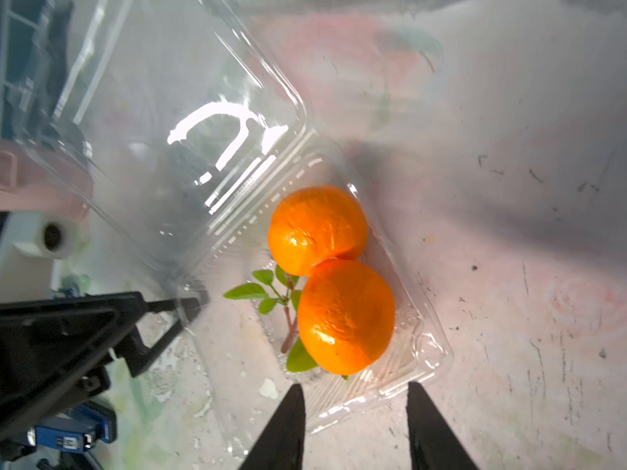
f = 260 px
What left/right and up/down correction puts the raised lid at (x=196, y=122) dead ahead of the jaws? No need to be exact. Answer: Left 16cm / up 7cm.
Please report the left/right offset of the open container at (x=428, y=350) from the gripper. No need to be exact. Answer: Right 5cm.
